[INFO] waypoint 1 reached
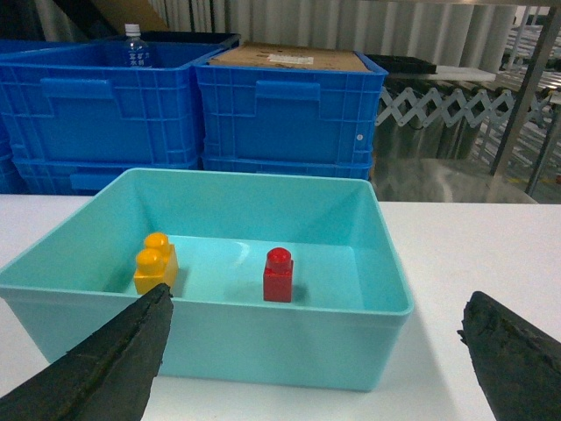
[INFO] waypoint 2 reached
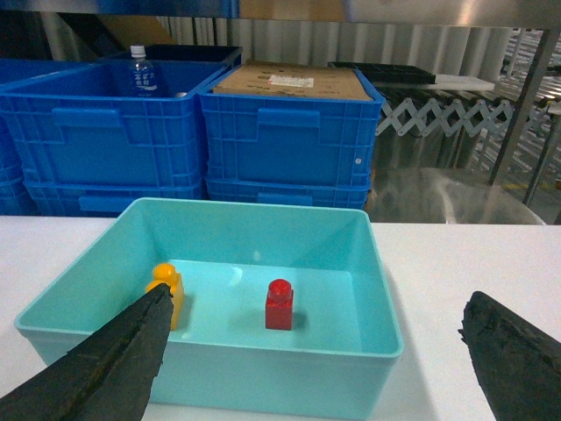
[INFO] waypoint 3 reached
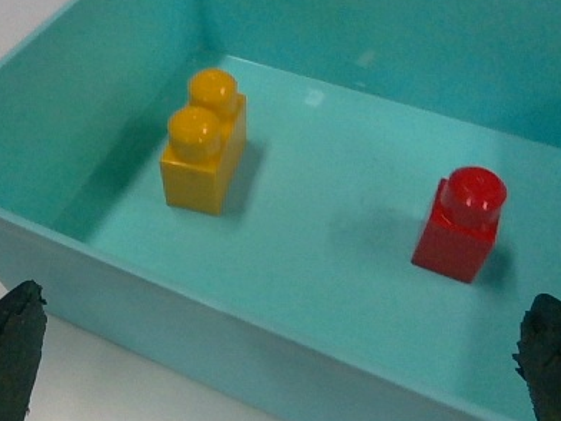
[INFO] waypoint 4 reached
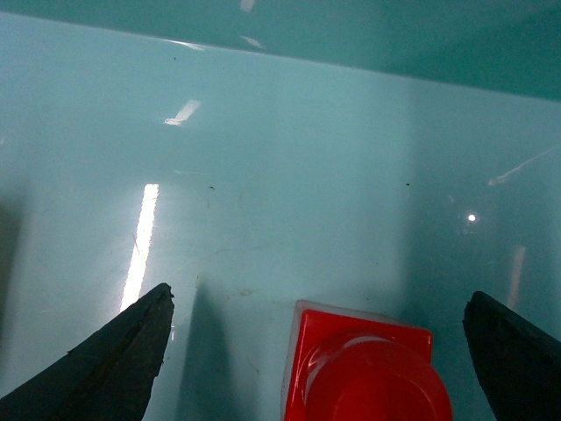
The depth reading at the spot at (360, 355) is 7.5 centimetres.
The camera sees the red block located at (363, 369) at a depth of 7.0 centimetres.
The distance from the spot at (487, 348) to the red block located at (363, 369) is 3.9 centimetres.
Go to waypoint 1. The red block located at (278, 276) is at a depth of 36.3 centimetres.
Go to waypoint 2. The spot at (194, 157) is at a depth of 62.2 centimetres.
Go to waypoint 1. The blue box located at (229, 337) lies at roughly 26.3 centimetres from the camera.
